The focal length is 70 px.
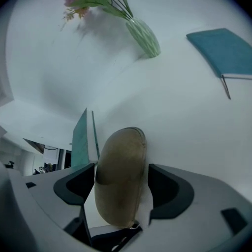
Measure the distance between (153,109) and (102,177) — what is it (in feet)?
0.443

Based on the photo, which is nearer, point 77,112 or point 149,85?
point 149,85

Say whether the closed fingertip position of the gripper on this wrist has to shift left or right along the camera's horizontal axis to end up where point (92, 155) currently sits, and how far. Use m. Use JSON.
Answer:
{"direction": "left", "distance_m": 0.077}

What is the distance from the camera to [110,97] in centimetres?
25.9

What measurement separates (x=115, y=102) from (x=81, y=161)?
0.201 meters

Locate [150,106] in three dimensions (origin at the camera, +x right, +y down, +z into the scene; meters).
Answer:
(0.047, -0.038, 0.137)

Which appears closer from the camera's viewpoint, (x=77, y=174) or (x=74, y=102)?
(x=77, y=174)

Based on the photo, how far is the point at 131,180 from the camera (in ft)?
0.275

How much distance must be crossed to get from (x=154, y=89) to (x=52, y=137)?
65.0 centimetres

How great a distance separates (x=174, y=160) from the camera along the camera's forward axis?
84 millimetres

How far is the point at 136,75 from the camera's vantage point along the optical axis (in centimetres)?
19.7

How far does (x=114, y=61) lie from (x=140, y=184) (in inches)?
14.22

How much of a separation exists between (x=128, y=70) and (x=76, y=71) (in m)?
0.211

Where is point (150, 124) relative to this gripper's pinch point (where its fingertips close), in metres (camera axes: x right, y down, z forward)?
(0.055, -0.059, 0.021)

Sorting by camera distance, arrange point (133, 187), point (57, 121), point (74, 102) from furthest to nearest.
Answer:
1. point (57, 121)
2. point (74, 102)
3. point (133, 187)

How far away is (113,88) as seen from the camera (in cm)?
26.8

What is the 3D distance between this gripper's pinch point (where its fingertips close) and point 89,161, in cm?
10.0

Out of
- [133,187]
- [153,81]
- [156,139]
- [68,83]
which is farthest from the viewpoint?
[68,83]

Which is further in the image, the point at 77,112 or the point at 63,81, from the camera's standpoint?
the point at 77,112

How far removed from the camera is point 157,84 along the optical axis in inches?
5.56

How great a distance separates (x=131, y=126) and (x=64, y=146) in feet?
2.499

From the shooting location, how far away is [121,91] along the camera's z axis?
8.71 inches

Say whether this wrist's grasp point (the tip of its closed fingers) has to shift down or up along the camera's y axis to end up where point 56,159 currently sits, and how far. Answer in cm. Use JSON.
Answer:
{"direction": "down", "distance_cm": 43.0}

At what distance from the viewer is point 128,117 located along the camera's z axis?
0.167 metres

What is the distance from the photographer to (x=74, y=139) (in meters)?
0.288

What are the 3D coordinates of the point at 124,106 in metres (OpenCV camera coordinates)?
(-0.003, -0.050, 0.188)

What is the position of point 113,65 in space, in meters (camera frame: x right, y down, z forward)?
(-0.046, -0.236, 0.241)
